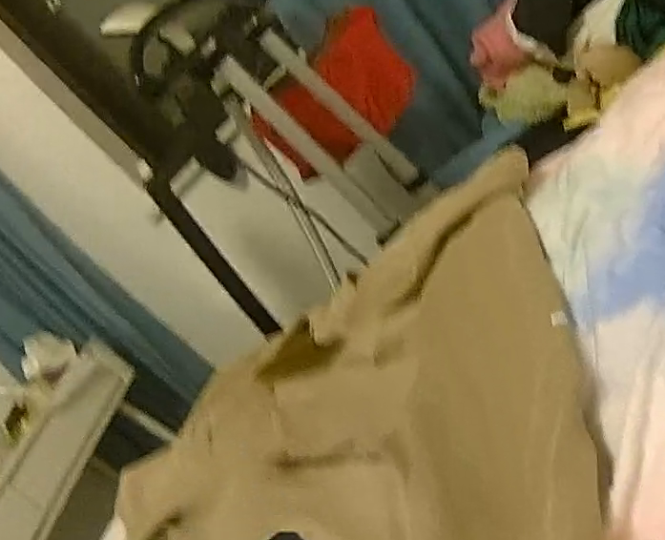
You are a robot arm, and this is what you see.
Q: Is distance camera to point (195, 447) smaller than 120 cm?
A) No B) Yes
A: B
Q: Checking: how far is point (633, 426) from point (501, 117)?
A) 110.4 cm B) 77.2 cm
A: A
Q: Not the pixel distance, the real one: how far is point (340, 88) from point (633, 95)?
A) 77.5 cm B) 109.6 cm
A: A
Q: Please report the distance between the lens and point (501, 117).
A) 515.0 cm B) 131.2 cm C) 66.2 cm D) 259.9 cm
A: B
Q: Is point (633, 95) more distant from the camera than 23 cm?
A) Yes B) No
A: A
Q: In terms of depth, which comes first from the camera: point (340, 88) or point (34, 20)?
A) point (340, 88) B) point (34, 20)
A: A
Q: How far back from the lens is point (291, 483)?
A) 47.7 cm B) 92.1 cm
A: A
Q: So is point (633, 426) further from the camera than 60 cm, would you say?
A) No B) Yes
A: A
